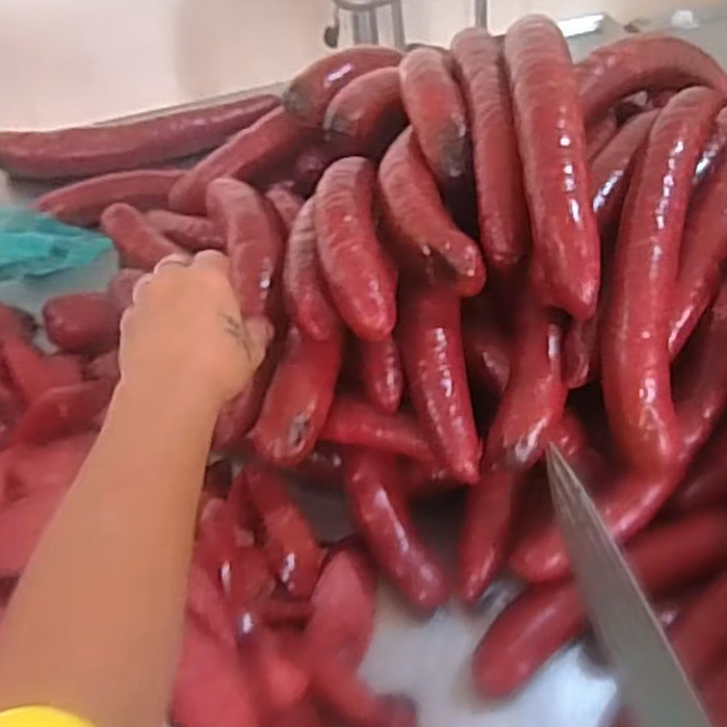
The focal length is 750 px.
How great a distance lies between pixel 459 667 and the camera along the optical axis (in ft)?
1.545

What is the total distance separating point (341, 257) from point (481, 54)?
0.627 feet

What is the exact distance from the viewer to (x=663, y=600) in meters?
0.437

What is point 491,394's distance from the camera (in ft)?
1.628

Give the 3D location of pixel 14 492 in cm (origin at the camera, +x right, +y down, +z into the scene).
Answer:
(-19.9, 8.2, 48.3)

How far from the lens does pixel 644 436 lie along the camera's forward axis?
416 mm

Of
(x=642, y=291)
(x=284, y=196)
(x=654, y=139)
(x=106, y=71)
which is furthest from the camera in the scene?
(x=106, y=71)

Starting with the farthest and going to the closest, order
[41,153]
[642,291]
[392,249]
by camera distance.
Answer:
1. [41,153]
2. [392,249]
3. [642,291]

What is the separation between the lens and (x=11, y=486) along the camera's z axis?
1.596ft

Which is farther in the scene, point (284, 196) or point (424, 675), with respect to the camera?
point (284, 196)

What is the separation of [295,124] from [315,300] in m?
0.257

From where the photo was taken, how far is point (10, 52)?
6.132 feet

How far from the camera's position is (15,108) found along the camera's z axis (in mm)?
1896

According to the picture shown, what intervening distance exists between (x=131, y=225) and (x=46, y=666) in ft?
1.556

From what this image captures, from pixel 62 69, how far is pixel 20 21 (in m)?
0.113

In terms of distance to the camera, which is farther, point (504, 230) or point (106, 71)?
point (106, 71)

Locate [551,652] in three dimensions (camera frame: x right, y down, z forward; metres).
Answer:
(0.117, 0.179, 0.427)

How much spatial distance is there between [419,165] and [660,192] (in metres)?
0.166

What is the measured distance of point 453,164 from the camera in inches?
20.37

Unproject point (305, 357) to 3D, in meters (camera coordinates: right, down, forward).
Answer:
(-0.031, 0.000, 0.491)

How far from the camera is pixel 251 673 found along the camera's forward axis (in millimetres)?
408

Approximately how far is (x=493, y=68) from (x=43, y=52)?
64.22 inches

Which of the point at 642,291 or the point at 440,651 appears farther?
the point at 440,651
